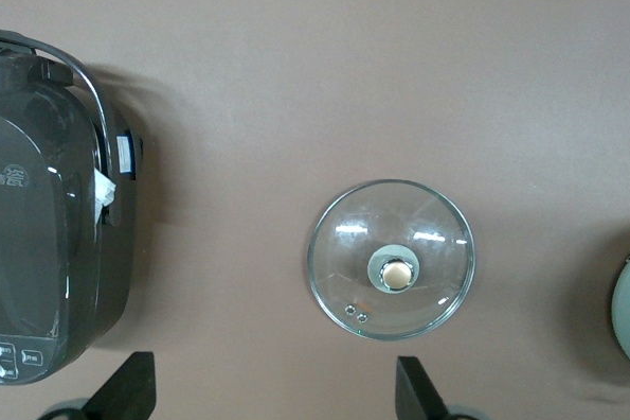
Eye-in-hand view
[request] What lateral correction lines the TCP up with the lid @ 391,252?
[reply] 5.1 in right
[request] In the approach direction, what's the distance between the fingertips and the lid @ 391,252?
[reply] 15.4 in
